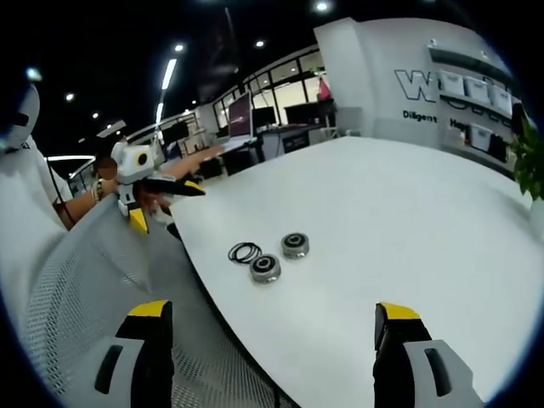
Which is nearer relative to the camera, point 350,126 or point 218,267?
point 218,267

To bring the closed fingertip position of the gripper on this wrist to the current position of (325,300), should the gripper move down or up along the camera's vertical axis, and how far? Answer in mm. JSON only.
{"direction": "down", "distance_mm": 36}

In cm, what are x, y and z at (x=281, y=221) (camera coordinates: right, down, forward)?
(1.4, 1.1, 34.5)

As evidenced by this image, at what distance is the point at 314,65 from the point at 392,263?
11.475ft

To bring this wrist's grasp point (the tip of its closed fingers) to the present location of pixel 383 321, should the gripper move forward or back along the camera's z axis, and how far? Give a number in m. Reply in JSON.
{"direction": "back", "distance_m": 0.056}

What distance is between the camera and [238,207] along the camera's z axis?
1.426ft

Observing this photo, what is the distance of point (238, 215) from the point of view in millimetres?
401

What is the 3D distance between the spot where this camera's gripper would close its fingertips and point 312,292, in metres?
0.09

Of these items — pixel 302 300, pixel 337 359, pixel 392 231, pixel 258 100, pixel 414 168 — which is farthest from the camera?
pixel 258 100

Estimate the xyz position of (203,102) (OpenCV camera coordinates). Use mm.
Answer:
(-2021, -3241, 4115)

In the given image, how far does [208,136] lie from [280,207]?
14.476ft

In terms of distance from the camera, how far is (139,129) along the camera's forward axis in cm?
368.2

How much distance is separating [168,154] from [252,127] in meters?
3.22

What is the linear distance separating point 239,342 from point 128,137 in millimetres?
5730

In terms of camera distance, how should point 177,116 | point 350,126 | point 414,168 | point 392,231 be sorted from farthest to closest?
1. point 177,116
2. point 350,126
3. point 414,168
4. point 392,231

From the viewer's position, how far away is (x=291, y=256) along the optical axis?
25.6 centimetres

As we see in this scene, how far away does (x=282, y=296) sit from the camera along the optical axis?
0.20m

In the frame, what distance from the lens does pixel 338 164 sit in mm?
580

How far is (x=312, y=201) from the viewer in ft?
1.27

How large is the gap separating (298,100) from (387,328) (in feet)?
12.19

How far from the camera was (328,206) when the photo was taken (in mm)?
355

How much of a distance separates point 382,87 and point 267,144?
1657 mm

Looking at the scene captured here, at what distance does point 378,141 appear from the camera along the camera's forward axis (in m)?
0.85

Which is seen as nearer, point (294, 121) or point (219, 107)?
point (294, 121)

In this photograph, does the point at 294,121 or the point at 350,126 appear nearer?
the point at 350,126

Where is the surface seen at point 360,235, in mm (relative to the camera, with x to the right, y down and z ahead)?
(139, 32, 264)

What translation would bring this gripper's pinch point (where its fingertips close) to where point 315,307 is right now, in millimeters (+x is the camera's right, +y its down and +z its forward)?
(43, 42, 55)
